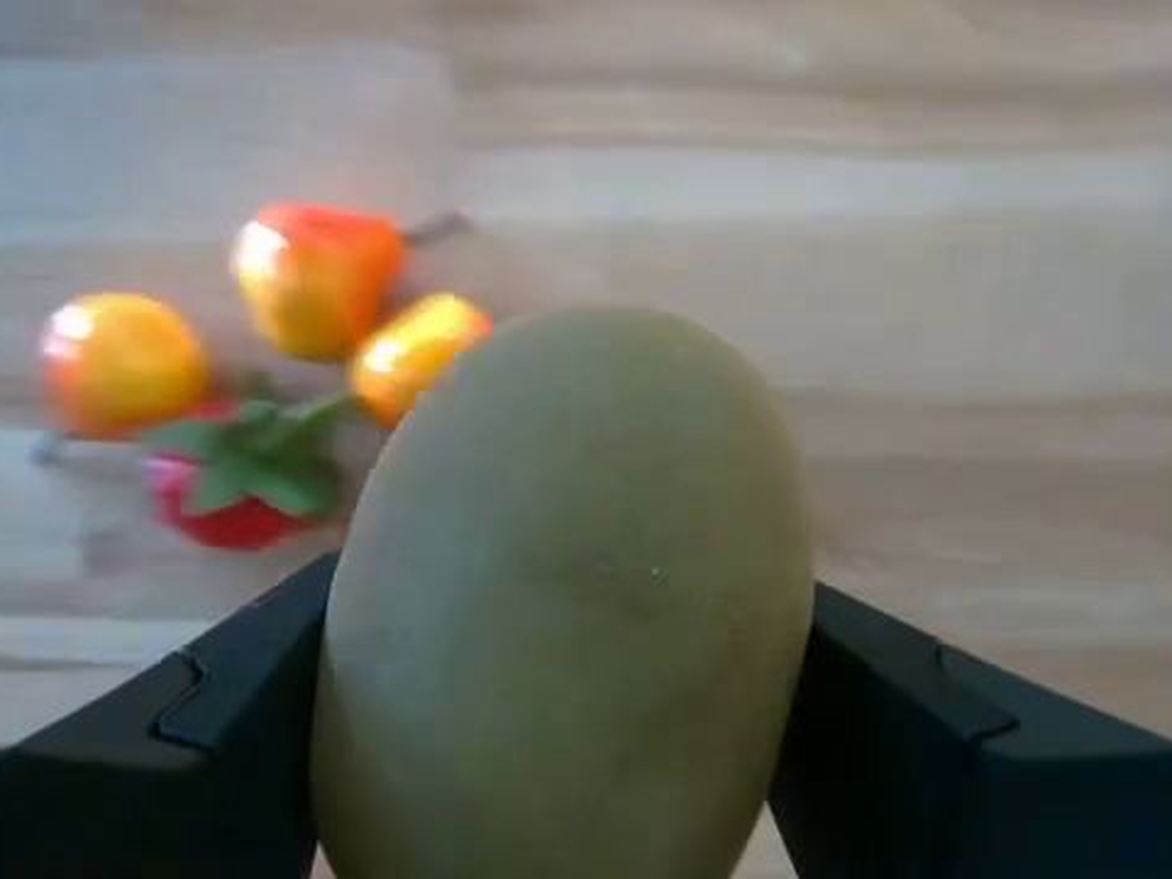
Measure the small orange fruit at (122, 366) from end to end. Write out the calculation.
Physical size ≈ 3.2 cm
Edges: (45, 366), (208, 366)
Apparent size = 208 − 45 = 163 px
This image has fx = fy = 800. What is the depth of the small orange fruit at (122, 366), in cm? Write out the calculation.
Depth = focal length × physical size / apparent size = 800 × 3.2 / 163 = 15.7 cm
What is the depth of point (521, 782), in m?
0.067
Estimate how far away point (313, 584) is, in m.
0.090
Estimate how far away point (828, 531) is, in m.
0.166
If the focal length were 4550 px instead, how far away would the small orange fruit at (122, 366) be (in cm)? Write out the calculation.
Depth = focal length × physical size / apparent size = 4550 × 3.2 / 163 = 89.3 cm
